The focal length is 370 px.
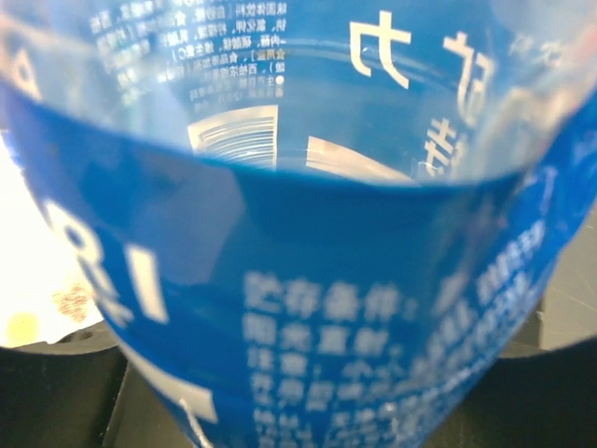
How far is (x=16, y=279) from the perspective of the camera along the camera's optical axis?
12.36 inches

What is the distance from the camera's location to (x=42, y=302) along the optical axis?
313 millimetres

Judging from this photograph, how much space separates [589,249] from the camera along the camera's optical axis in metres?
0.411

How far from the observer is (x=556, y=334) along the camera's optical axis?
1.244ft

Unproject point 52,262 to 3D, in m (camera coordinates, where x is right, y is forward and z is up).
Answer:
(-0.212, 0.321, -0.031)

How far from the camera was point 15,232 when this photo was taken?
1.059 ft

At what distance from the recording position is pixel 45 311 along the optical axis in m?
0.311

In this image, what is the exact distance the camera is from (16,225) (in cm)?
32.4

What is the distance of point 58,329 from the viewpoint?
12.18 inches

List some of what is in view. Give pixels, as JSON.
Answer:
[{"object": "blue-labelled bottle", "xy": [308, 261]}]

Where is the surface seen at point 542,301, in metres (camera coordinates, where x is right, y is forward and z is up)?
(0.268, 0.386, -0.079)
